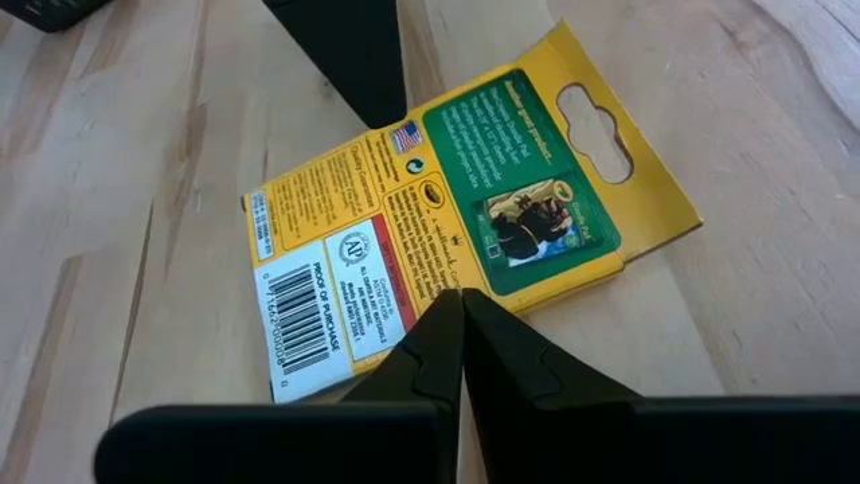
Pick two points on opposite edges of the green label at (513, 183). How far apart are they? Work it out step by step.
Real size ~ 3.2 cm
Edges: (460, 209), (573, 155)
Size in the image = sqrt((573 - 460)**2 + (209 - 155)**2) = 125 px
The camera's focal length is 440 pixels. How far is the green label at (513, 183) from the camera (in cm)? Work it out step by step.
Distance = focal length * real size / size in the image = 440 * 3.2 / 125 = 11.3 cm
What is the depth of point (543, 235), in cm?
10.8
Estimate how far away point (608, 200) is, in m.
0.106
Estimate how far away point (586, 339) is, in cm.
10.4
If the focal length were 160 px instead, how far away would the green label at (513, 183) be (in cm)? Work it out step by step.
Distance = focal length * real size / size in the image = 160 * 3.2 / 125 = 4.1 cm
